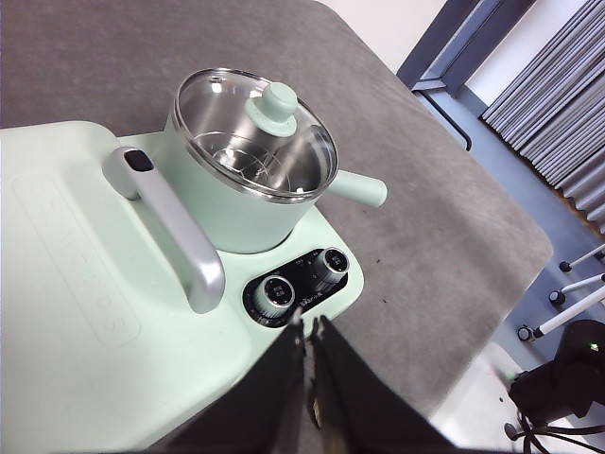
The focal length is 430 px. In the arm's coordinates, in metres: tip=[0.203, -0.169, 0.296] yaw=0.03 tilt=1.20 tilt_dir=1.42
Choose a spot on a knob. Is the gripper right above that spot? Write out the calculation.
Knob: at (274, 293)
Where the gripper would land: below the image
Error right in the image: about 0.053 m
Error up in the image: about 0.163 m
Image right, in the arm's axes = (cos(yaw), sin(yaw)) = (cos(0.03), sin(0.03)) = (1.000, 0.030)
Image up, in the arm's axes = (-sin(yaw), cos(yaw)) = (-0.030, 1.000)
Move = error right * image right + error up * image up = 0.053 * (1.000, 0.030) + 0.163 * (-0.030, 1.000) = (0.048, 0.165) m
New position = tip + move = (0.203, -0.169) + (0.048, 0.165) = (0.251, -0.004) m
Distance to move = sqrt(0.048^2 + 0.165^2) = 0.172 m
Lined up (within 0.02 m)? 0.172 >= 0.02, so no
